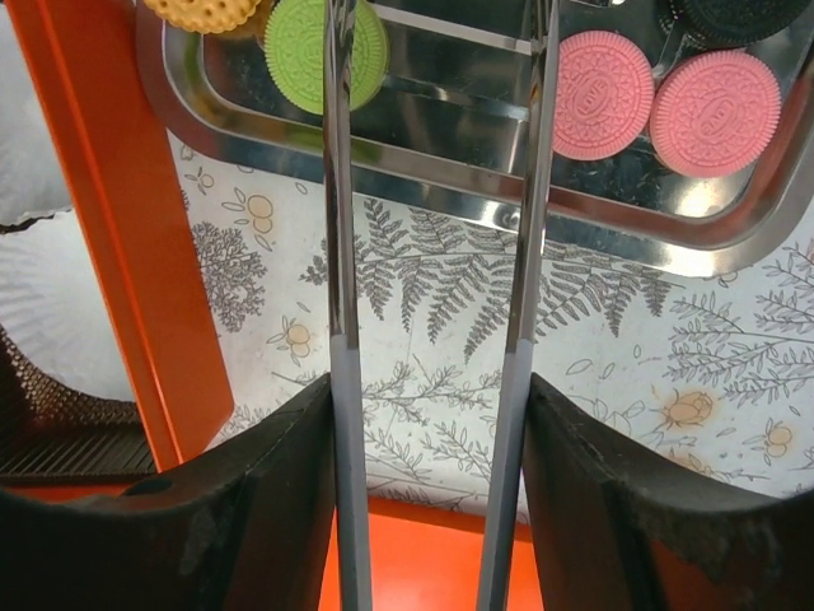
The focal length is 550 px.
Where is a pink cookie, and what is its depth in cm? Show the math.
Location: (715, 117)
Opposite edges: (653, 114), (779, 114)
Span in the image = 779 - 653 = 126 px
Physical span ~ 4.4 cm
Depth = focal length * physical span / span in the image = 550 * 4.4 / 126 = 19.2 cm
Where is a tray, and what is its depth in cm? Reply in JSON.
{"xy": [438, 152], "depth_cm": 22.0}
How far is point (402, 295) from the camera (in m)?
0.244
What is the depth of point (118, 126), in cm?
19.6
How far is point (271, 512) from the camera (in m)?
0.081
